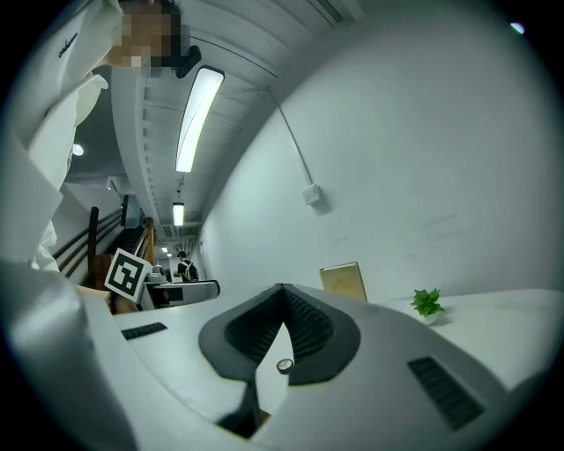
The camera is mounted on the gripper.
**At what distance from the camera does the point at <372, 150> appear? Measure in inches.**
18.7

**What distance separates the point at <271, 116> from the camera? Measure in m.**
0.956

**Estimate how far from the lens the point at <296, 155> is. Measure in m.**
0.785

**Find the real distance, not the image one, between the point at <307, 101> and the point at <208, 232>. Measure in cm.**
283.7

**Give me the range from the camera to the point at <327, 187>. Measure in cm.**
64.9

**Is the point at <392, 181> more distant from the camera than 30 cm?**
Yes

